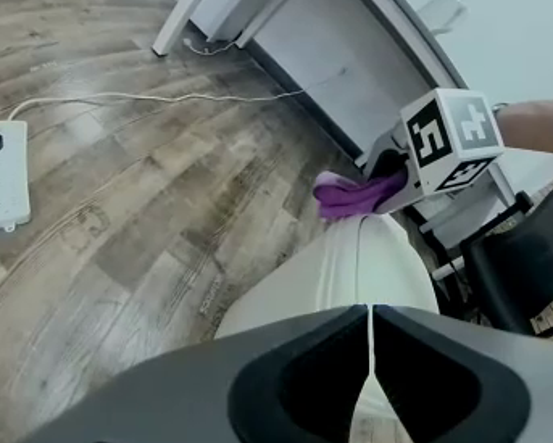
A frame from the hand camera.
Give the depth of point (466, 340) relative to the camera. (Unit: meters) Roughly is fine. 0.06 m.
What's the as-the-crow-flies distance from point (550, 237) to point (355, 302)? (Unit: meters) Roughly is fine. 1.30 m.
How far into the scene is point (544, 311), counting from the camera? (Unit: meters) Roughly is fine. 0.78 m.
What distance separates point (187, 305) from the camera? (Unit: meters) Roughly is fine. 0.53 m.
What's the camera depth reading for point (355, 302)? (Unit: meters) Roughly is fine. 0.22 m.
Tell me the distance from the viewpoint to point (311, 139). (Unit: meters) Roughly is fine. 1.37 m.
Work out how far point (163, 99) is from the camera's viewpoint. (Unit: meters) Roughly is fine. 0.78 m.
